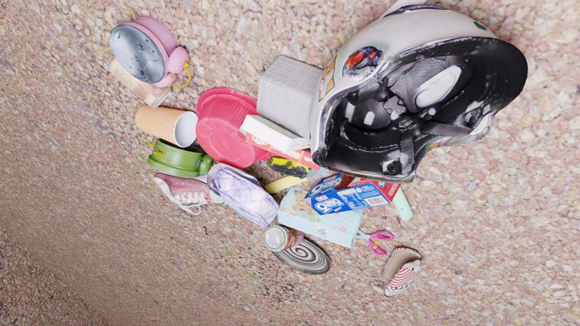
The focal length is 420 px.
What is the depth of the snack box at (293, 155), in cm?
76.3
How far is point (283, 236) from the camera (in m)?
0.936
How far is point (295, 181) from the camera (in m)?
0.888
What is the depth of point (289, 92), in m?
0.635
